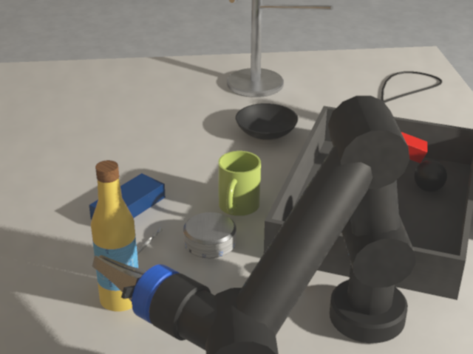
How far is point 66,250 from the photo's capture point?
1.242 meters

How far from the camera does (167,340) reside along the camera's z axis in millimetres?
1075

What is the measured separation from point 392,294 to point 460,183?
41.8 centimetres

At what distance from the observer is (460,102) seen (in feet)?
5.510

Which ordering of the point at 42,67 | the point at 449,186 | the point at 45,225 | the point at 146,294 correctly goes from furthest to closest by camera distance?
the point at 42,67
the point at 449,186
the point at 45,225
the point at 146,294

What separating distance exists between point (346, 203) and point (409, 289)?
1.046 feet

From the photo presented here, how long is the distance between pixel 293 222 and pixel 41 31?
3305 millimetres

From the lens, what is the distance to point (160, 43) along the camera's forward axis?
381.7cm

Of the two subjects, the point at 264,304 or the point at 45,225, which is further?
the point at 45,225

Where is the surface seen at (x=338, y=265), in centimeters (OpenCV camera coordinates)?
(15.5, 13.5, 118.5)

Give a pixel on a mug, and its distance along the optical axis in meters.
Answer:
(239, 185), 1.290 meters

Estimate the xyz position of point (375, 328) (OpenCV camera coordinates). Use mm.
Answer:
(188, 206, 1053)

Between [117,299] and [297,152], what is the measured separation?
0.535 meters

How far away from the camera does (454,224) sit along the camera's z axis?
130.1cm

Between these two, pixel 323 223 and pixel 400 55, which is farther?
pixel 400 55

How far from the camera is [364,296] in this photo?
3.462 feet

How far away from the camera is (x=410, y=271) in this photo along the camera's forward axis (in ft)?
3.324

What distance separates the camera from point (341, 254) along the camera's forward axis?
117.2 cm
